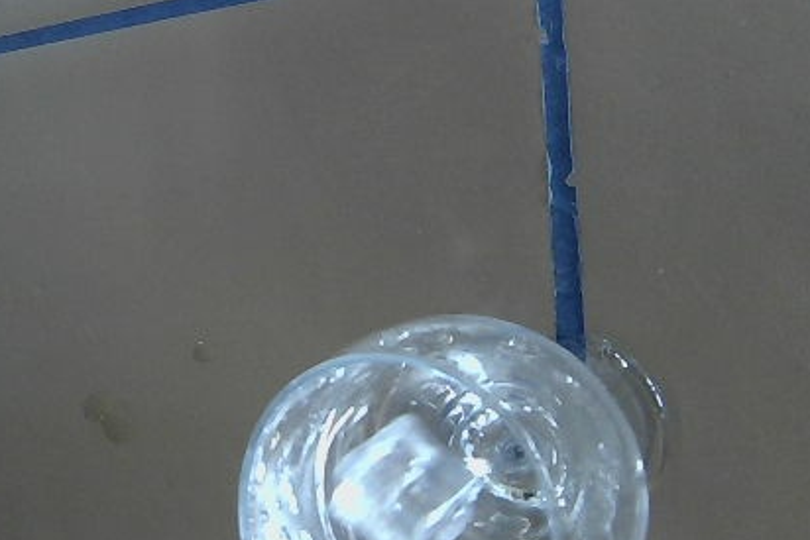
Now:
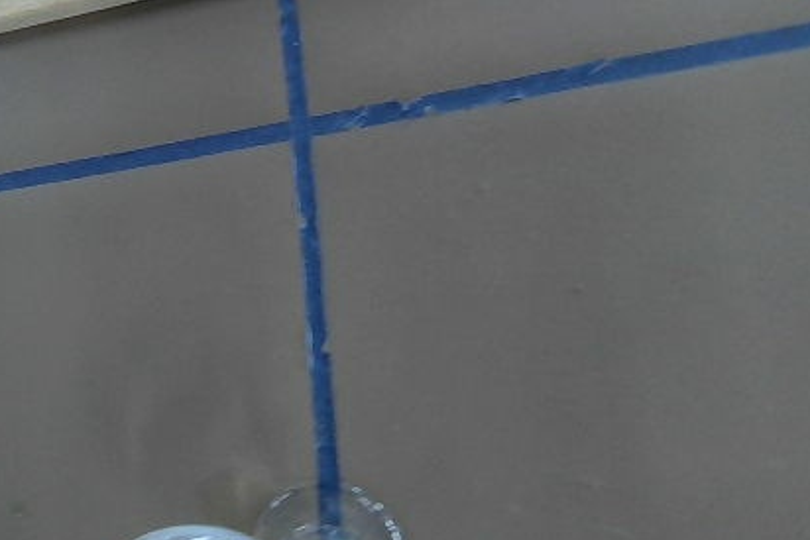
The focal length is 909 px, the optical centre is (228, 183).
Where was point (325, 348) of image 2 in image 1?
[570, 181]
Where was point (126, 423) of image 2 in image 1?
[324, 264]
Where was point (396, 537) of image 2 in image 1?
[655, 398]
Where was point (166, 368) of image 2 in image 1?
[371, 204]
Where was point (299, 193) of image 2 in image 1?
[542, 4]
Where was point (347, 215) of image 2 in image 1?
[602, 27]
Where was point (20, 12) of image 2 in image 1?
out of view
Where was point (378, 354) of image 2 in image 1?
[637, 187]
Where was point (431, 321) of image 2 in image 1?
[709, 148]
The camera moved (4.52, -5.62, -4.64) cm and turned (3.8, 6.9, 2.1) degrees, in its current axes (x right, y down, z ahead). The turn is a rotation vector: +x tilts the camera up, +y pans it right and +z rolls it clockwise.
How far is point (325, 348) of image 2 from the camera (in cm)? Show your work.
In image 1: (570, 181)
Lens distortion: small
Corrected for the turn = (570, 181) rotated by (-3.8, -6.9, -2.1) degrees = (451, 230)
Parallax in x = 451 - 325 = 126 px
Pixels from centre = 451 - 228 = 223 px
Depth = (focal length * move right - pixels from centre * move ahead) / parallax = (909 * 4.52 - 223 * (-4.64)) / 126 = (4108.68 - (-1034.72)) / 126 = 5143.4 / 126 = 40.8 cm
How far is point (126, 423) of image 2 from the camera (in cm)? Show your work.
In image 1: (324, 264)
Lens distortion: small
Corrected for the turn = (324, 264) rotated by (-3.8, -6.9, -2.1) degrees = (219, 323)
Parallax in y = 323 - 423 = -100 px
Pixels from centre = 323 - 183 = 140 px
Depth = (focal length * move down - pixels from centre * move ahead) / parallax = (909 * (-5.62) - 140 * (-4.64)) / (-100) = (-5108.58 - (-649.6)) / (-100) = -4458.98 / (-100) = 44.6 cm
